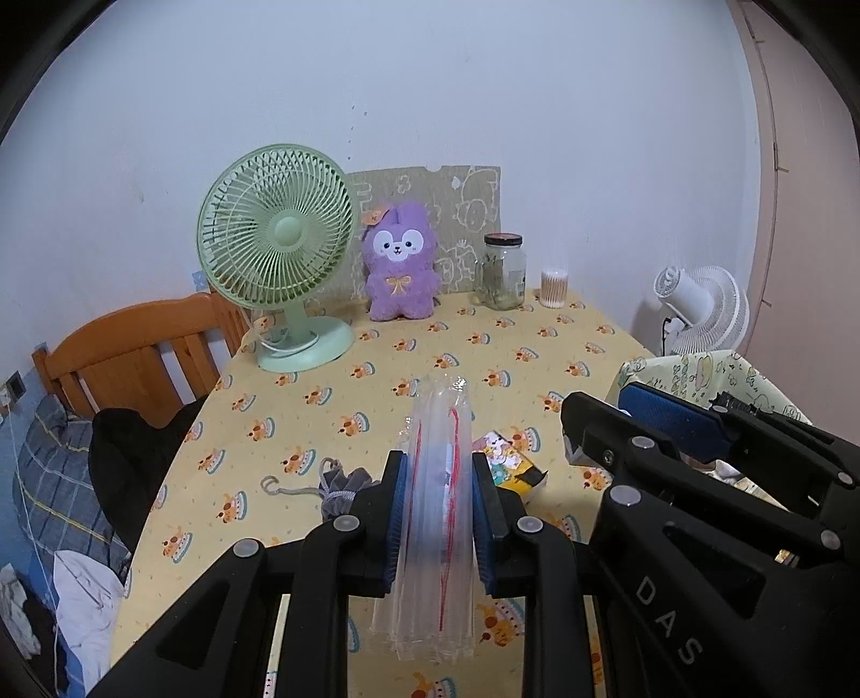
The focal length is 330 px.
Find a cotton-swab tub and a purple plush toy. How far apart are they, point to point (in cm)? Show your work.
Cotton-swab tub: at (553, 287), depth ≈ 60.7 cm
Purple plush toy: at (401, 263), depth ≈ 55.8 cm
Offset in the image plane ≈ 29.4 cm
Depth offset = 60.7 − 55.8 = 4.9 cm
Total distance = √(offset in the image plane² + depth offset²) = √(29.4² + 4.9²) = 29.8 cm
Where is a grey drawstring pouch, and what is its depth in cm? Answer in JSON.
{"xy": [344, 486], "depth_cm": 25.1}
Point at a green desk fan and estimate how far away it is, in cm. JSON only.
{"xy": [280, 252], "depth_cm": 34.2}
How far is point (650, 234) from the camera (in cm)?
69.2
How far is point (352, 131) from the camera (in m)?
0.49
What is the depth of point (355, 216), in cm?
41.5
